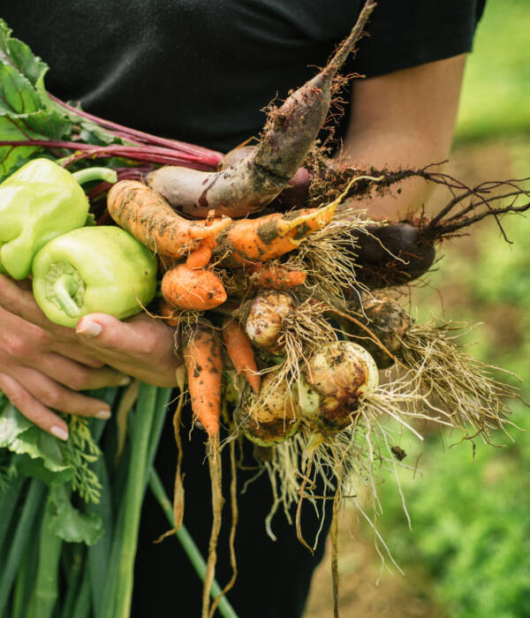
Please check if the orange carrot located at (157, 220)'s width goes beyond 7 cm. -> no
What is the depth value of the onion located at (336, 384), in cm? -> 52.8 cm
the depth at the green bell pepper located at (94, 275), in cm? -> 53.3 cm
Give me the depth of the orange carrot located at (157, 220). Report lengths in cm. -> 54.6 cm
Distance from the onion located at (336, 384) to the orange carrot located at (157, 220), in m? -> 0.146 m
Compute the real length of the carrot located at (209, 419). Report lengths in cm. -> 18.2 cm
